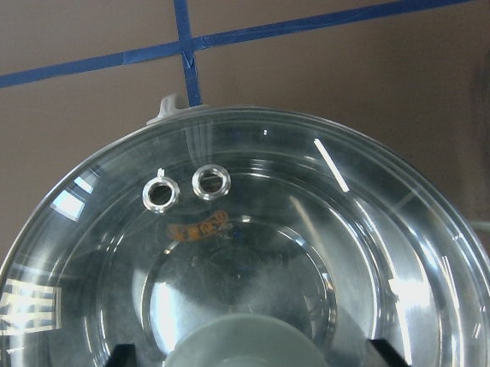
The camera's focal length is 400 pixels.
the lid @ <213, 214> side relative to gripper (left/right) = left
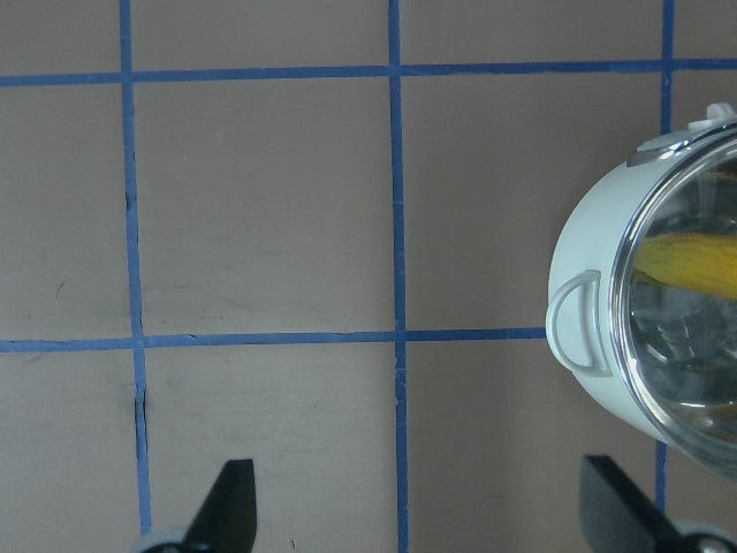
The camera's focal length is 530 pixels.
the lid @ <674, 279> side relative to gripper (left/right) = right
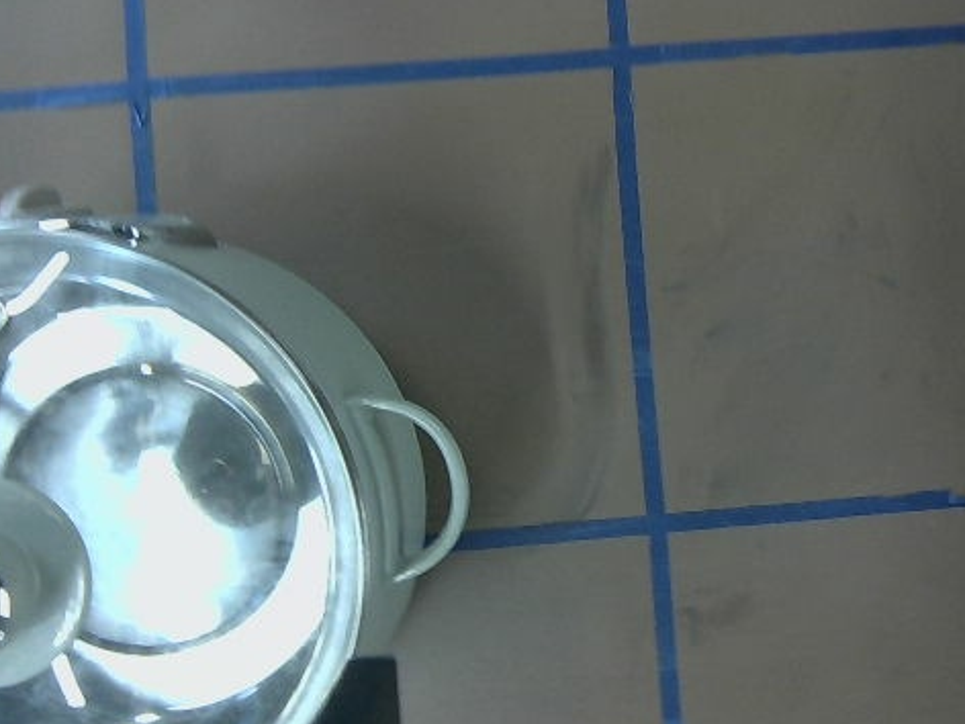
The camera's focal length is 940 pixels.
the lid @ <121, 395> side relative to gripper (left/right) = left
